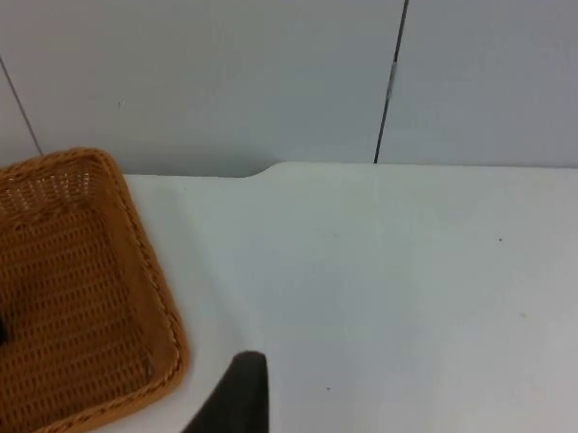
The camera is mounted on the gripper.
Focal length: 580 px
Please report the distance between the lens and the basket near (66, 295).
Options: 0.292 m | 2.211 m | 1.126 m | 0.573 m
0.573 m
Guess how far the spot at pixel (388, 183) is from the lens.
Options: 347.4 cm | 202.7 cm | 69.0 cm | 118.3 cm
69.0 cm
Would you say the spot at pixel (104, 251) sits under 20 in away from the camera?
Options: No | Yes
No
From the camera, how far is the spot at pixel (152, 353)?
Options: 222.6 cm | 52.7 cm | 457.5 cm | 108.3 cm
52.7 cm
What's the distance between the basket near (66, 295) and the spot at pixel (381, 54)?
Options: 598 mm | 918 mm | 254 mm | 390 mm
390 mm
